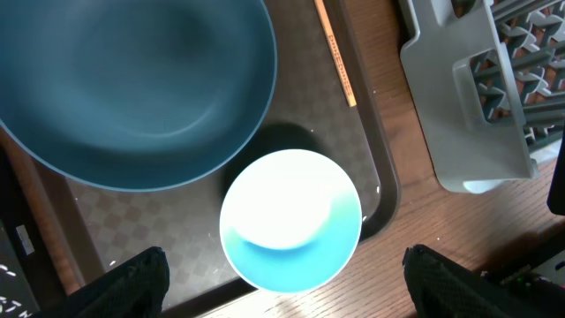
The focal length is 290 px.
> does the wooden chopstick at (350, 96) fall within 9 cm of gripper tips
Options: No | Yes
No
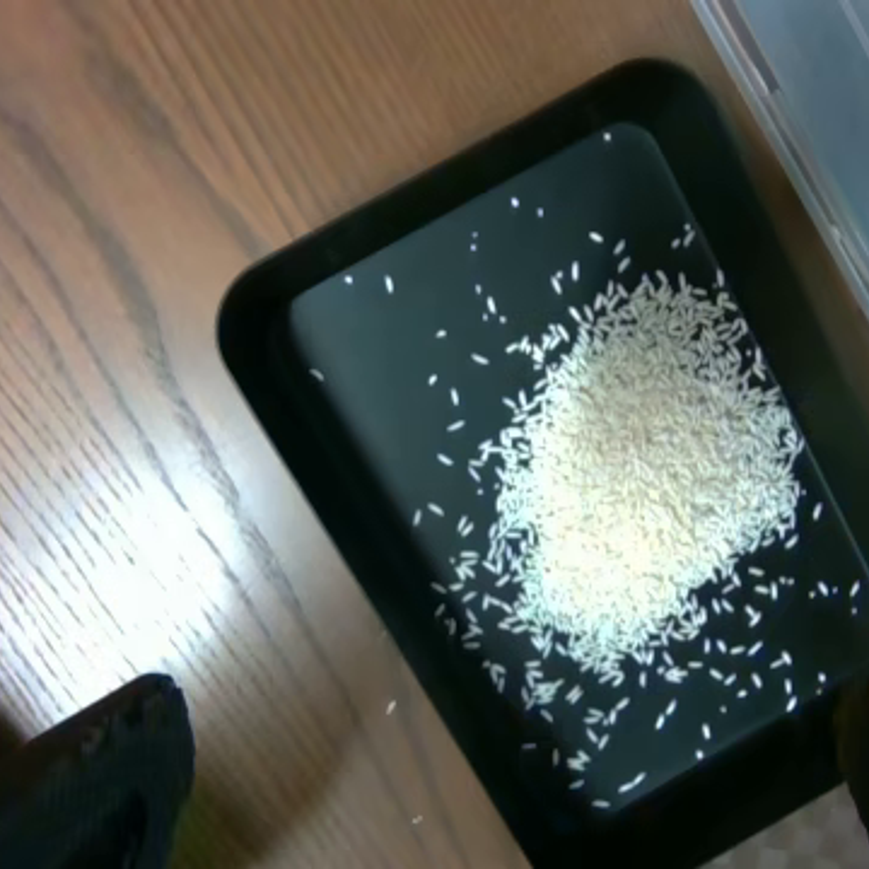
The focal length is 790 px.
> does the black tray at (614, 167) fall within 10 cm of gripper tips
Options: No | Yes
No
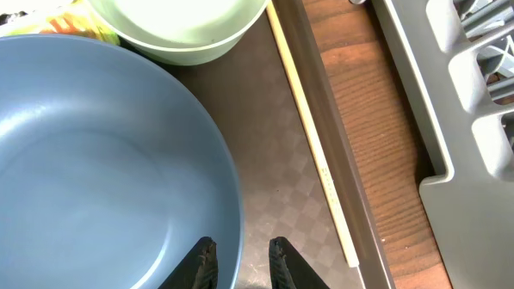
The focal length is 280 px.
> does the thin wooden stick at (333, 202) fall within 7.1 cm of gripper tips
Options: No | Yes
No
